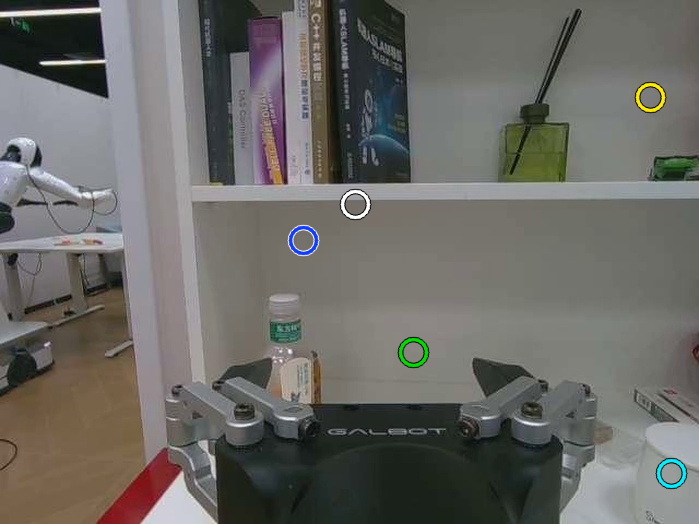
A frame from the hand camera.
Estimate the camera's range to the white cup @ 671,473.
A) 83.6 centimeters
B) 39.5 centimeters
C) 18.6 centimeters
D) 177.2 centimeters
B)
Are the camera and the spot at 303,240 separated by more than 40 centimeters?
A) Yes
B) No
A)
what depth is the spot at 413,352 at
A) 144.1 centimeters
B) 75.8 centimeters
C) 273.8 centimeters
B)
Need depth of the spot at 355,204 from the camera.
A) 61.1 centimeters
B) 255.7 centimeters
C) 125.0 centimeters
A)
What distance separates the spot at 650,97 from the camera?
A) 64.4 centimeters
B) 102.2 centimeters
A)
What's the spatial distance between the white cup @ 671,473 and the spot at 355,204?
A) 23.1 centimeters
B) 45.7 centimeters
B)
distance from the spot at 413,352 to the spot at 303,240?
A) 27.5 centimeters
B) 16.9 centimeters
A)
